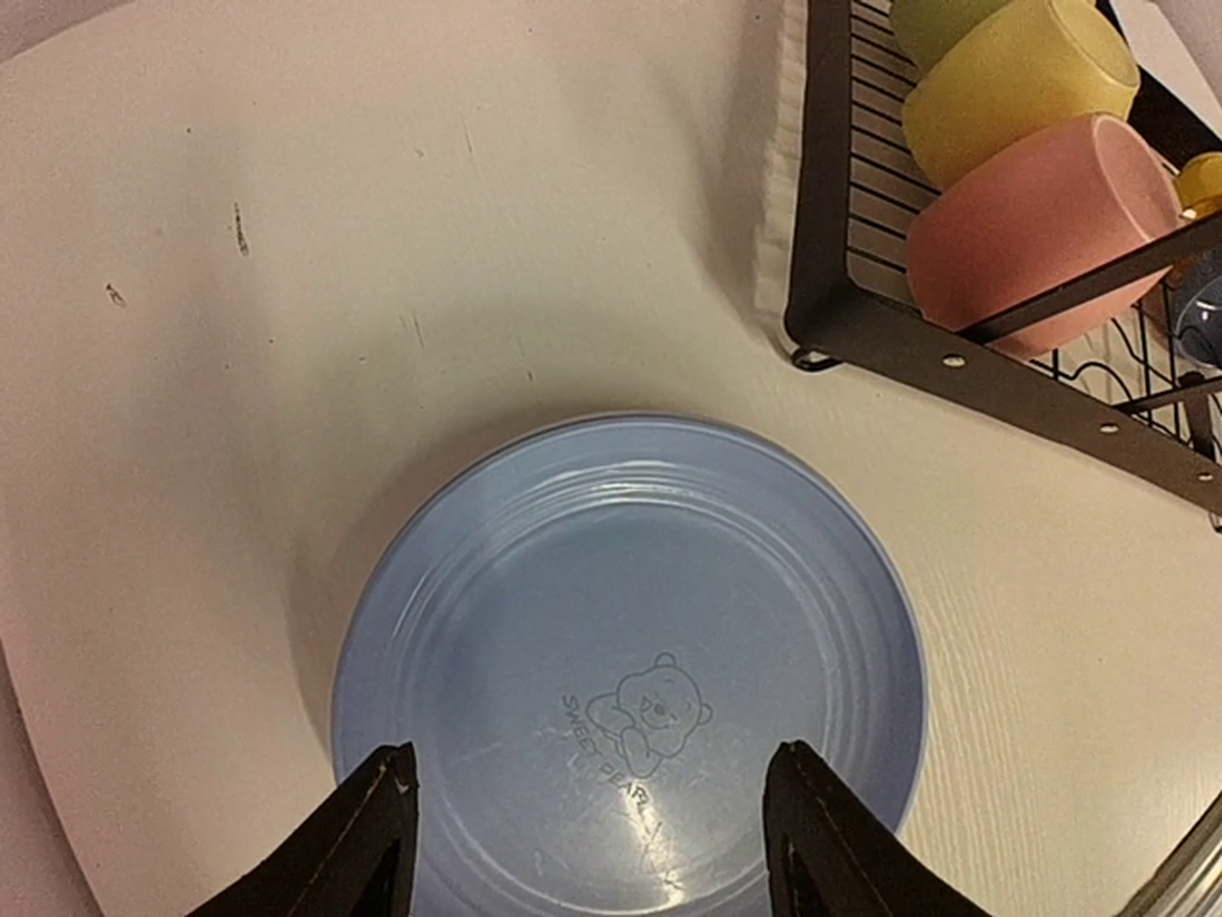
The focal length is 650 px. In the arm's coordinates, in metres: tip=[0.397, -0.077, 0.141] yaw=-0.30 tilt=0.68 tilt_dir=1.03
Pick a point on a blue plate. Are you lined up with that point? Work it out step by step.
Blue plate: pixel (632, 633)
Spot straight below the gripper: (528, 684)
Gap right in the picture ≈ 0.035 m
Gap up in the picture ≈ 0.017 m
Picture right, in the arm's axes = (cos(yaw), sin(yaw)) = (cos(-0.30), sin(-0.30)) = (0.955, -0.296)
Picture up, in the arm's axes = (-sin(yaw), cos(yaw)) = (0.296, 0.955)
Move = gap right × picture right + gap up × picture up = 0.035 × (0.955, -0.296) + 0.017 × (0.296, 0.955) = (0.038, 0.006) m
Goal = tip + move = (0.397, -0.077) + (0.038, 0.006) = (0.435, -0.071) m
Distance to move = √(0.038² + 0.006²) = 0.038 m
Lined up (within 0.02 m)? 0.038 ≥ 0.02, so no
